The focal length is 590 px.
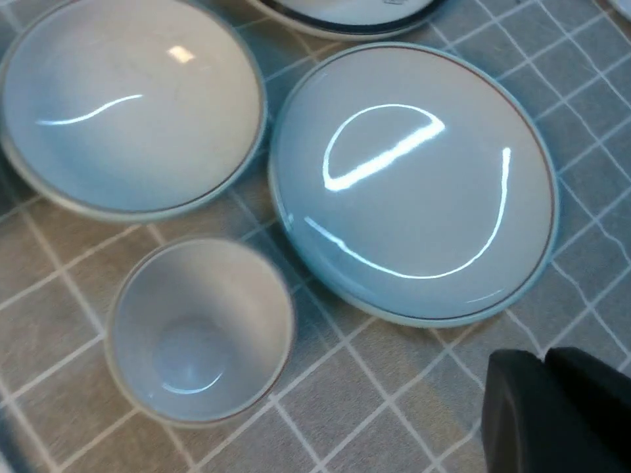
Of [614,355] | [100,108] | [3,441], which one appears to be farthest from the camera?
[614,355]

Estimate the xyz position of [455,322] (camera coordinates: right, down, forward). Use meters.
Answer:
(0.077, 0.047, 0.327)

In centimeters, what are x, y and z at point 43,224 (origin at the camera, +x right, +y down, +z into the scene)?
(-14.0, -0.6, 30.5)

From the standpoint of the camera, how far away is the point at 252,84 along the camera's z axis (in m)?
0.323

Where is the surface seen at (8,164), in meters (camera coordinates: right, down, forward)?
(-0.162, -0.038, 0.312)

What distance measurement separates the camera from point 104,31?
339mm

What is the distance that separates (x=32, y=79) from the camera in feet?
0.995

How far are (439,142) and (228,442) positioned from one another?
0.728ft

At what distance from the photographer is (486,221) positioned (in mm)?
369

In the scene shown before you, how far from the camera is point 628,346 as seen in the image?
0.371 m

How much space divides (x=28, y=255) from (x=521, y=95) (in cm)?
33.5

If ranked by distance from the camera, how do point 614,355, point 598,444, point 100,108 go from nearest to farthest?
point 598,444, point 100,108, point 614,355

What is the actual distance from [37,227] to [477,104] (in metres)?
0.276

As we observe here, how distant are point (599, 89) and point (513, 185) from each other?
0.431 feet

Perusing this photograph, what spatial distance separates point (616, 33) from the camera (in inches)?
18.75

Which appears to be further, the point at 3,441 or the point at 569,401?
the point at 3,441

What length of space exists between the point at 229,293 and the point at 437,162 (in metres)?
0.165

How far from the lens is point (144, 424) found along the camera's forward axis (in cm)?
28.4

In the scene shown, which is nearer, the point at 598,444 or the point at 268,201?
the point at 598,444

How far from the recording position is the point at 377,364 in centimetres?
32.4

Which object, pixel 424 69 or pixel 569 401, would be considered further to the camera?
pixel 424 69

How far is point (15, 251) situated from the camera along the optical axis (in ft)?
0.975

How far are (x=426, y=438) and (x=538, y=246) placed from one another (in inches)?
5.23
